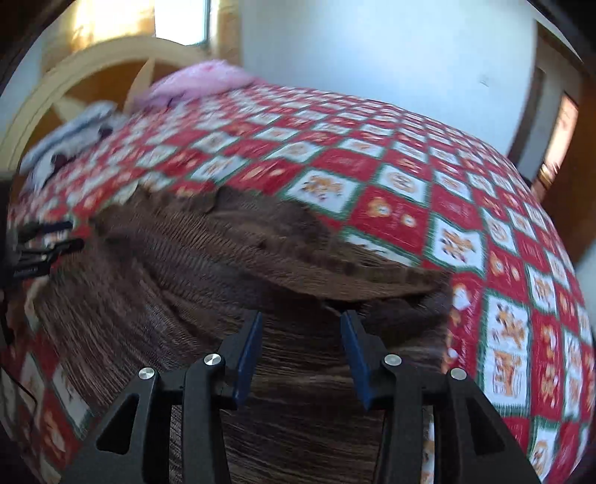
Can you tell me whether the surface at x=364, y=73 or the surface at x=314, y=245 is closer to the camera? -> I'd say the surface at x=314, y=245.
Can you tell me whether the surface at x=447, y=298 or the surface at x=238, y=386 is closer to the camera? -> I'd say the surface at x=238, y=386.
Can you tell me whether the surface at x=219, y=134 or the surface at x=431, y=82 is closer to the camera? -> I'd say the surface at x=219, y=134.
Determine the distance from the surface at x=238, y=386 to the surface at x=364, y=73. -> Roughly 210.6 cm.
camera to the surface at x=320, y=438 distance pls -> It's roughly 10.8 cm from the lens.
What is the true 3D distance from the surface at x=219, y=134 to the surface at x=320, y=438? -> They're about 54.5 cm apart.
